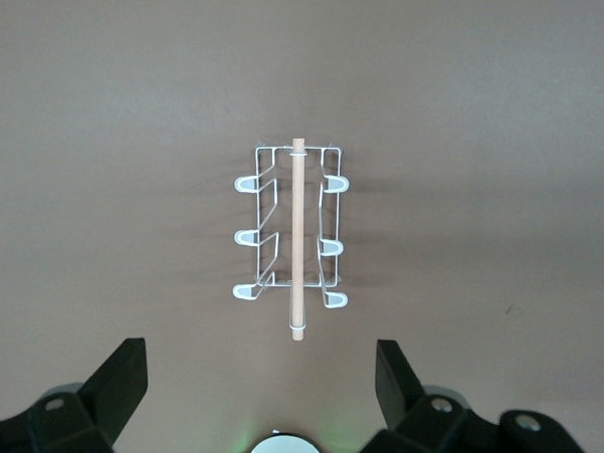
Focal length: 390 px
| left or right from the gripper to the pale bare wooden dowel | right |
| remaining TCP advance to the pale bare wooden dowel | 11.4 inches |
